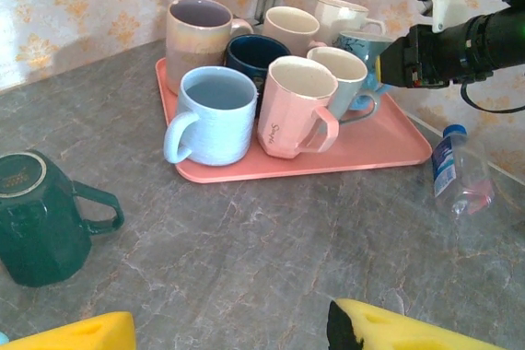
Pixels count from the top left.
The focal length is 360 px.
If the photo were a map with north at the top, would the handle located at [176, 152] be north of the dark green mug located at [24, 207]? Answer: yes
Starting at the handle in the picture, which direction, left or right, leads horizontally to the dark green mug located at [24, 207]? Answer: left
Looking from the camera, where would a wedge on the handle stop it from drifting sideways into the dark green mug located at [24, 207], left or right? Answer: left
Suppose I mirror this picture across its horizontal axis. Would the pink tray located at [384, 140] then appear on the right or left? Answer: right
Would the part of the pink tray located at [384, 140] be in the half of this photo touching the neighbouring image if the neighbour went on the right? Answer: yes
